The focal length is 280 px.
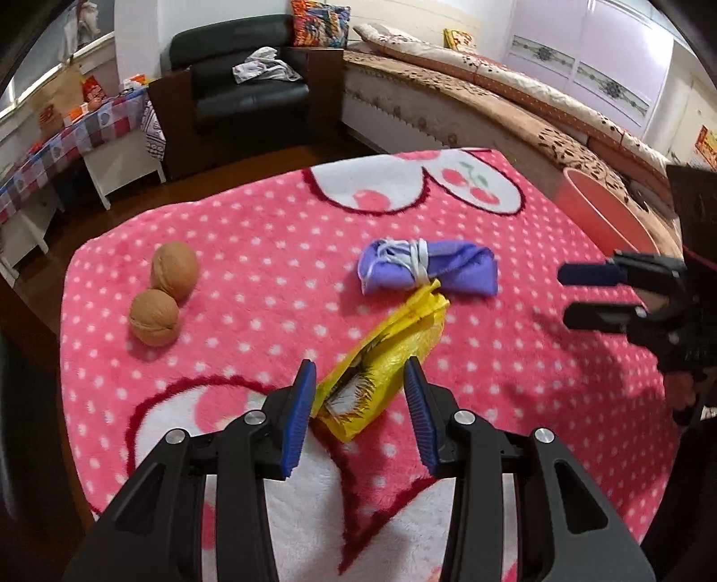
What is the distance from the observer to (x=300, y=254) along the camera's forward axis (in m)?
0.184

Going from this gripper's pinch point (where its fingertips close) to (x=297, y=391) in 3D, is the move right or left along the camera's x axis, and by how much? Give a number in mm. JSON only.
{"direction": "left", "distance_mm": 22}

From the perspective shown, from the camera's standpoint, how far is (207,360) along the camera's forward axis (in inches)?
5.26

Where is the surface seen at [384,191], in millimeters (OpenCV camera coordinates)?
(22, -93, 236)

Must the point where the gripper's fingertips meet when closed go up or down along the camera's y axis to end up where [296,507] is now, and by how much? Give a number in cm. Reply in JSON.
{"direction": "down", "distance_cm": 6.3}

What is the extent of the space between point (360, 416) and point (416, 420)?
0.087ft

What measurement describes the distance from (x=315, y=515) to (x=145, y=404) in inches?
4.16

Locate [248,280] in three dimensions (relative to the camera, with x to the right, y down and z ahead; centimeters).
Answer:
(-7.1, -0.9, 16.7)

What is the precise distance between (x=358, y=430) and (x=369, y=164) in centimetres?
23.3

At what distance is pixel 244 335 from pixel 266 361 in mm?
21

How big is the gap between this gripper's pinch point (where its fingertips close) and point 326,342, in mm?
28

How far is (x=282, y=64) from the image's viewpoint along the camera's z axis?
992 mm

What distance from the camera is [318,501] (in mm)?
101

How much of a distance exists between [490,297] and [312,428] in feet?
0.483

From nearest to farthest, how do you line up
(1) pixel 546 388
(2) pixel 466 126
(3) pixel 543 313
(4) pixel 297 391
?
1. (4) pixel 297 391
2. (1) pixel 546 388
3. (3) pixel 543 313
4. (2) pixel 466 126

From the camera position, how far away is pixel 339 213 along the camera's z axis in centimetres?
21.2

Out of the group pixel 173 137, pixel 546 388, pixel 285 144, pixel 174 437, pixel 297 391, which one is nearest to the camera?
pixel 174 437

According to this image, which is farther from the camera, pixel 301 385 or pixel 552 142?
pixel 552 142

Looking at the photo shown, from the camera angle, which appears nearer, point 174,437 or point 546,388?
point 174,437

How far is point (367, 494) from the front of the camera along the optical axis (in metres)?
0.105

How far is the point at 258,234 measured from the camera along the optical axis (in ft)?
0.618

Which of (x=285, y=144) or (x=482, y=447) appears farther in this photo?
(x=285, y=144)

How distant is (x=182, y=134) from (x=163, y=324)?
1.227m

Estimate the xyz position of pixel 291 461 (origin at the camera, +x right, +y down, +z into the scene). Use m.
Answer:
(-0.020, 0.050, 0.070)

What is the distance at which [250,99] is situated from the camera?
92.8cm

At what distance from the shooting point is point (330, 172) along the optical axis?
0.231m

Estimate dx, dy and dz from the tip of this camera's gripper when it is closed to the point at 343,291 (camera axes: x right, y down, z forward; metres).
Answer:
(-0.010, -0.037, 0.040)
